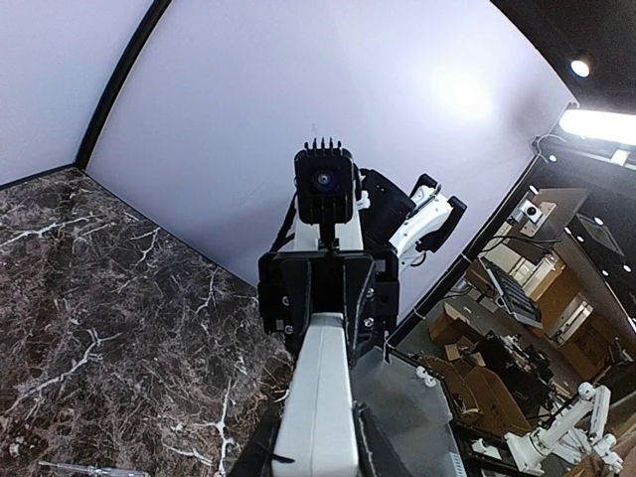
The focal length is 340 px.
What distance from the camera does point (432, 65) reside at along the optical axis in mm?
692

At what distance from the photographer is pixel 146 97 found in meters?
0.742

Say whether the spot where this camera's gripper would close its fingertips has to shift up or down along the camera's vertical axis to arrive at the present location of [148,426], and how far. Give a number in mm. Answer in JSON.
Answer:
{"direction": "down", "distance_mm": 189}

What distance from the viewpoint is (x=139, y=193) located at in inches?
32.48

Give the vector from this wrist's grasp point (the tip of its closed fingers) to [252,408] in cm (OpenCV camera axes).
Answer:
(-9.5, 22.1, 41.3)

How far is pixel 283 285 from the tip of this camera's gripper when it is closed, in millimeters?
132

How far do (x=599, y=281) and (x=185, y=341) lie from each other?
618.5 centimetres

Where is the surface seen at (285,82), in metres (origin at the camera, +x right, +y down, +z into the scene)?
(-0.055, -0.359, 0.725)

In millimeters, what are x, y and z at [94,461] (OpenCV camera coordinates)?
(-244, 252, 277)

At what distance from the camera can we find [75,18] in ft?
1.456

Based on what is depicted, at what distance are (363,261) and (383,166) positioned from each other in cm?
60.8

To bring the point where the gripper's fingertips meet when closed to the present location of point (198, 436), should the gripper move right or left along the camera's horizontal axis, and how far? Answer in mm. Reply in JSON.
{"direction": "left", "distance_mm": 156}

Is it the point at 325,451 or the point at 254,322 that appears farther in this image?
the point at 254,322

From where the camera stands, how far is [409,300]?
0.903 m

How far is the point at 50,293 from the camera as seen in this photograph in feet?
1.367

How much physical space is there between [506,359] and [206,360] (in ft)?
11.550

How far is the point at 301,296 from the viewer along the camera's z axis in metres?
0.199

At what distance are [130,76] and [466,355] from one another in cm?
366.6

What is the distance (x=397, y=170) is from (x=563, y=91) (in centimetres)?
53.5

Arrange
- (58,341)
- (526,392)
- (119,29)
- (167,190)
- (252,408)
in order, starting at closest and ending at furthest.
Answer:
(58,341)
(252,408)
(119,29)
(167,190)
(526,392)

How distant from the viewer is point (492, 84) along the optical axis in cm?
69.4

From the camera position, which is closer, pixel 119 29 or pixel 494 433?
pixel 119 29

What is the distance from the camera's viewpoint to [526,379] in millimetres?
2840

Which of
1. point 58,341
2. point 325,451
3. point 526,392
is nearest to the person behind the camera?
point 325,451

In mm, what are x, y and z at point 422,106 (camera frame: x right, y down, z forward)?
(264, -311, 727)

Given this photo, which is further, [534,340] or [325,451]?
[534,340]

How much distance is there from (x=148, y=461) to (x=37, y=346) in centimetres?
21.0
